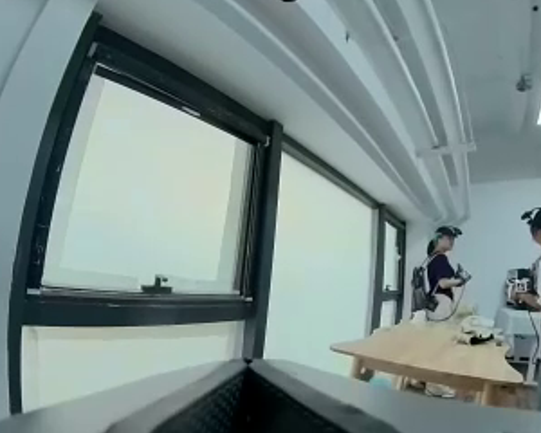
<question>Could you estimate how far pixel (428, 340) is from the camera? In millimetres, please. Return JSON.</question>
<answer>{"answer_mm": 1324}</answer>
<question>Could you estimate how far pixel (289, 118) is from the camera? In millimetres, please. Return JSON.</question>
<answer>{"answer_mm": 1258}</answer>
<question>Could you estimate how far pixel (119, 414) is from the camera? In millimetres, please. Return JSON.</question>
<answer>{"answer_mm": 57}</answer>
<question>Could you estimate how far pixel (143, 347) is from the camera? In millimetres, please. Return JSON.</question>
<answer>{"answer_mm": 817}</answer>
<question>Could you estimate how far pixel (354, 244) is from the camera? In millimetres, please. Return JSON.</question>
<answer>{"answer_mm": 2135}</answer>
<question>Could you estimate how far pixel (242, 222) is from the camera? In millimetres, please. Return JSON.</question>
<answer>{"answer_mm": 1201}</answer>
